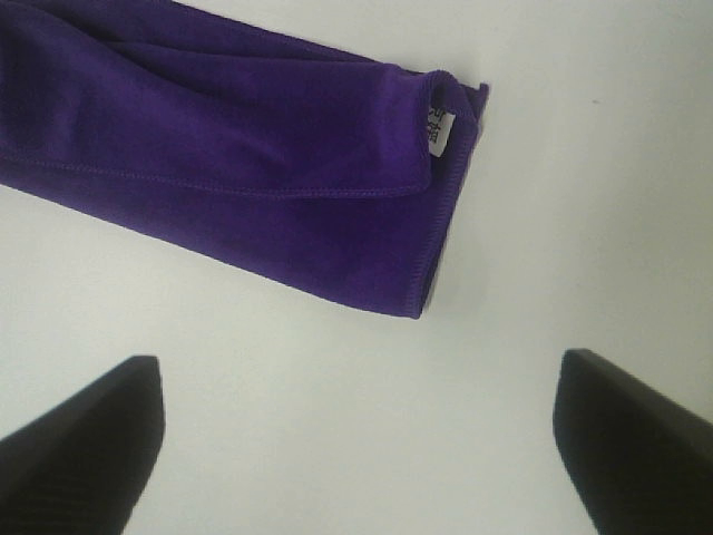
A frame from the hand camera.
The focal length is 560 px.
In gripper terms, how much left/right and up/down until the tool tip points at the white label at [437, 127]? Tell me briefly.
Roughly 45 millimetres right and 28 millimetres up.
If the gripper moves 400 millimetres in the direction it points, is it still short of the white label at [437, 127], or not?
No.
